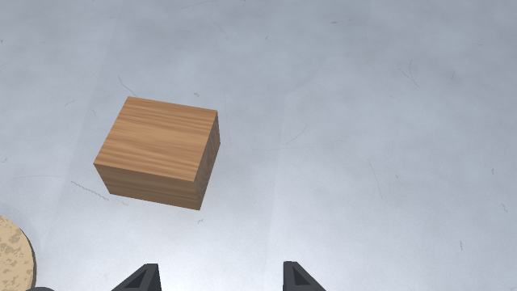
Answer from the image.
<question>How much approach distance remains between the fingertips and the block at (160,153)?
A: 16 centimetres
B: 10 centimetres</question>
<answer>B</answer>
<question>How much more must the gripper move forward for its fingers to be level with the spot at pixel (342,137)?
A: 14 centimetres
B: 10 centimetres
C: 7 centimetres</question>
<answer>A</answer>
<question>How far is the spot at pixel (40,178) from where the fingertips are?
A: 10 centimetres
B: 17 centimetres</question>
<answer>B</answer>
<question>What is the forward (approach-axis) distance from the jaw tips to the spot at pixel (266,149)?
A: 7 centimetres
B: 14 centimetres</question>
<answer>B</answer>
<question>distance left right from fingers to the block at (160,153)?
A: 4 centimetres to the right
B: 4 centimetres to the left</question>
<answer>B</answer>
